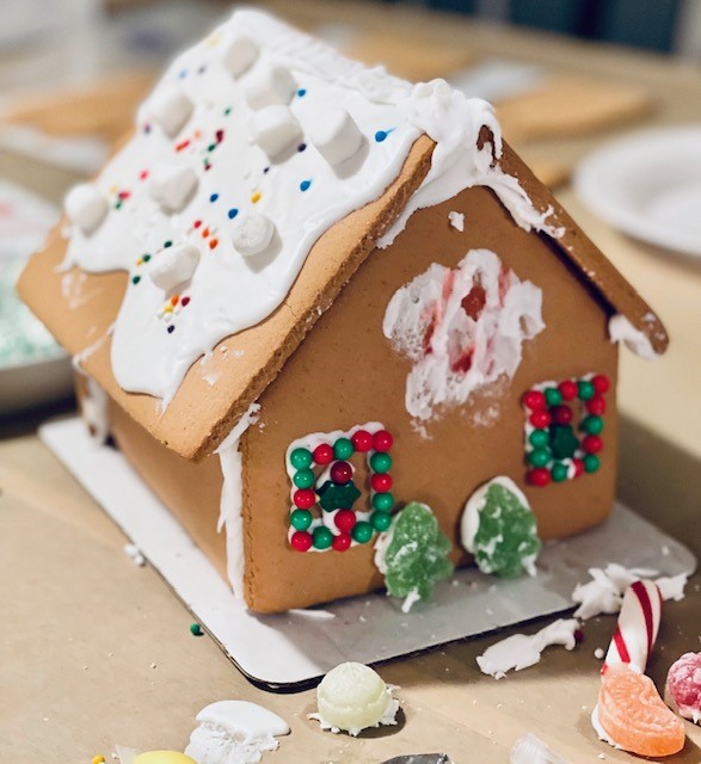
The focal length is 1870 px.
Measure the orange candy seen at (x=638, y=714) for me, longest side. No need to be exact. Answer in a sentence. Answer: My estimate is 0.03 m.
how wide would u say the white candy ball seen at (x=352, y=697) is
No need to be exact. Tell me briefly. Answer: Approximately 0.02 m.
Find the real distance, not the image one, between the candy cane seen at (x=635, y=627) and the orange candy seen at (x=638, y=714). No need to be exact. Tell me briefly. Answer: Roughly 0.04 m in a straight line.
distance from camera to the gingerbread house seen at (x=334, y=315)? No need to be exact. Tell me briefly. Answer: Close to 0.52 m.
Confirm or deny: the orange candy seen at (x=638, y=714) is wider than 0.03 m. Yes or no? Answer: no
the gingerbread house seen at (x=334, y=315), width
No need to be exact. Tell me briefly. Answer: 0.15 m wide.
